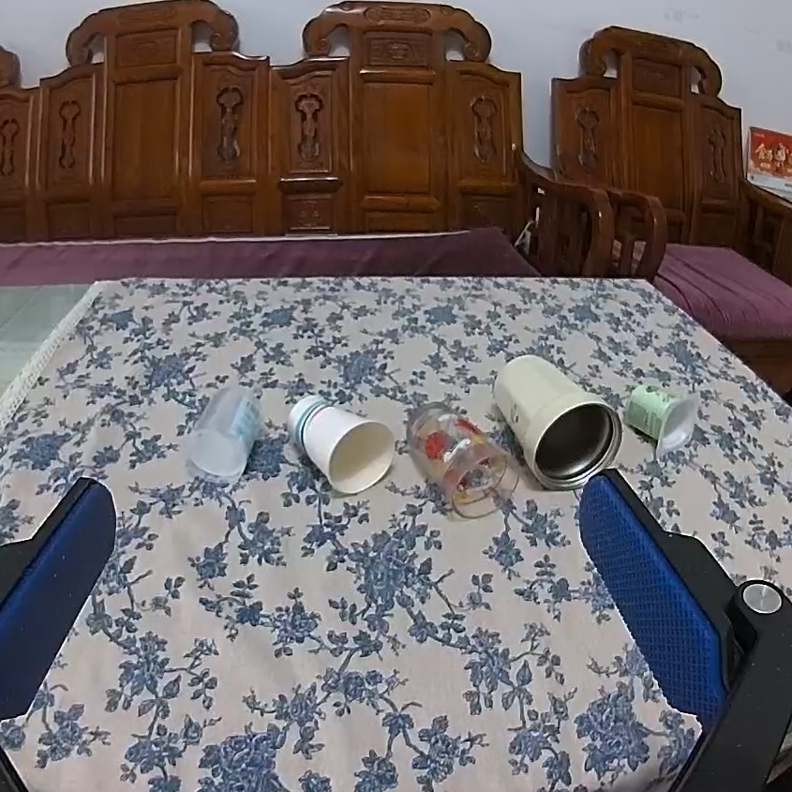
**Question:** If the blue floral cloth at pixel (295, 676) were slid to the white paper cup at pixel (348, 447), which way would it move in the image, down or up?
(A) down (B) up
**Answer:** (B) up

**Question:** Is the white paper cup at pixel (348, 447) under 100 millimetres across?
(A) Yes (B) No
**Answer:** (A) Yes

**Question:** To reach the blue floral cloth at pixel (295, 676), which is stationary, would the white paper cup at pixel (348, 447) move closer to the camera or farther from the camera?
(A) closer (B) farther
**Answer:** (A) closer

